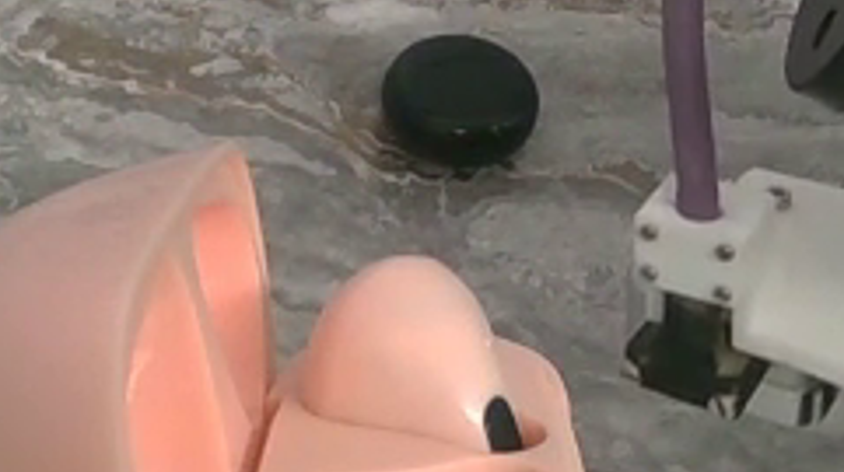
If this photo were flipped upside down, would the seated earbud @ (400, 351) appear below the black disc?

No

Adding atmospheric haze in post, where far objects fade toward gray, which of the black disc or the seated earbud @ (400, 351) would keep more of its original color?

The seated earbud

